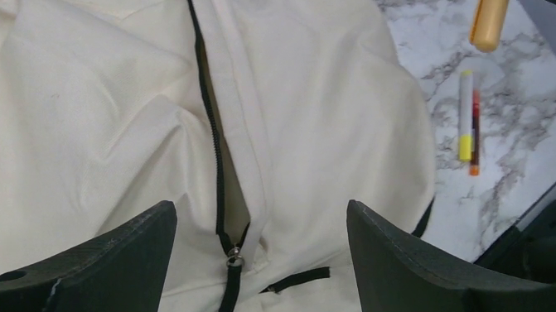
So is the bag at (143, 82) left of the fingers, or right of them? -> Left
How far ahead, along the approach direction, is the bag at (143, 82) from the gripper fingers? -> About 11.0 centimeters
